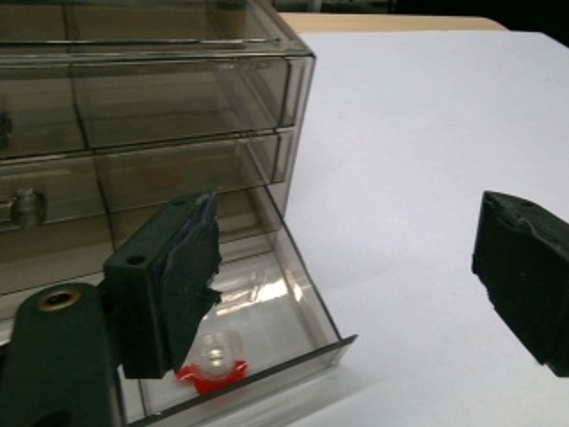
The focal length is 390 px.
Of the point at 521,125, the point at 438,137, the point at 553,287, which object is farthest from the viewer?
the point at 521,125

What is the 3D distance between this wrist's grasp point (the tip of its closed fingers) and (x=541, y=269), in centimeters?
5.0

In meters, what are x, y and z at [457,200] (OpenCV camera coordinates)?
(0.120, -0.009, 0.257)

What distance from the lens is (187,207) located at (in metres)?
0.093

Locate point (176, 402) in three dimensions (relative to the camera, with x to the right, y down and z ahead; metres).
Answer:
(-0.042, 0.075, 0.158)

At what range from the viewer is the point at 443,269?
0.214 m

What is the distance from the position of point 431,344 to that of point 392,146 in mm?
155

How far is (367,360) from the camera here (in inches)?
6.88

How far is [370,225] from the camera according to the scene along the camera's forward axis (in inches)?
9.07

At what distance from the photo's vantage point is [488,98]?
36.4cm

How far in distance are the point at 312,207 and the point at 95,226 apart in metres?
0.117

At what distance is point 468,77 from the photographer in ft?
1.276

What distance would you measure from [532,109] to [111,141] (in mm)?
388

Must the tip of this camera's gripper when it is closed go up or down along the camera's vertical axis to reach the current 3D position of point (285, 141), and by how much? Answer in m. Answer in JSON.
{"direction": "up", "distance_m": 0.039}

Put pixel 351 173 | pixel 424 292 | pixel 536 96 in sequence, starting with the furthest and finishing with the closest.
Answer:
pixel 536 96
pixel 351 173
pixel 424 292

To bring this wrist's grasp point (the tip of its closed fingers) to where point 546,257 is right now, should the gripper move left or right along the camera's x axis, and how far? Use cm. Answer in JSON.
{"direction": "right", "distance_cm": 3.2}

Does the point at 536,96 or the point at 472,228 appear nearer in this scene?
the point at 472,228

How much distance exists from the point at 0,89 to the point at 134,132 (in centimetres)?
3.8

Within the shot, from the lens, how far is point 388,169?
0.879ft

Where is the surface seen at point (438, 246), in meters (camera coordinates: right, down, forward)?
(0.093, 0.020, 0.226)

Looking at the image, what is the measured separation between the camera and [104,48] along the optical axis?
125 mm

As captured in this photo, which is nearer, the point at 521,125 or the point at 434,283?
the point at 434,283

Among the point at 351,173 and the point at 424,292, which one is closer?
the point at 424,292

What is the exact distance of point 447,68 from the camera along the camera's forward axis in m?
0.393

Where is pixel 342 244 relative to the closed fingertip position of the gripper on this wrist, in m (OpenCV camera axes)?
(0.012, 0.010, 0.106)

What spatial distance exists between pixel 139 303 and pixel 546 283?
7.8cm

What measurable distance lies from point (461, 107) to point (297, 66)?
10.14 inches
